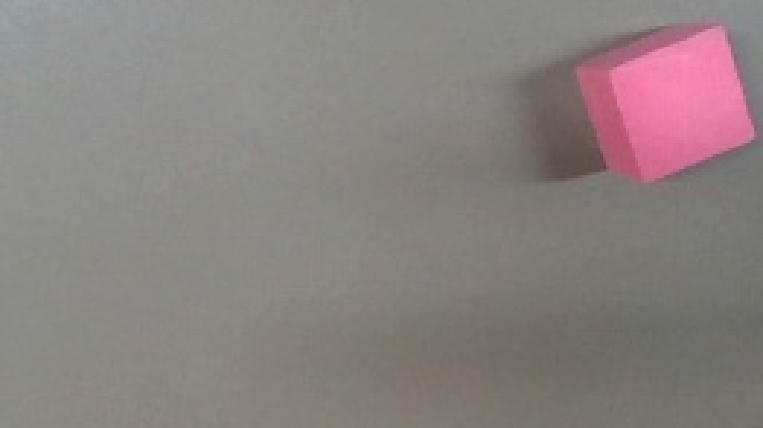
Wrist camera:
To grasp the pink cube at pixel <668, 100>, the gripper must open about 7.3 centimeters.
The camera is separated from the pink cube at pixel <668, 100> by 54.5 centimeters.
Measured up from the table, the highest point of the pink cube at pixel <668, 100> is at 6.0 centimeters.
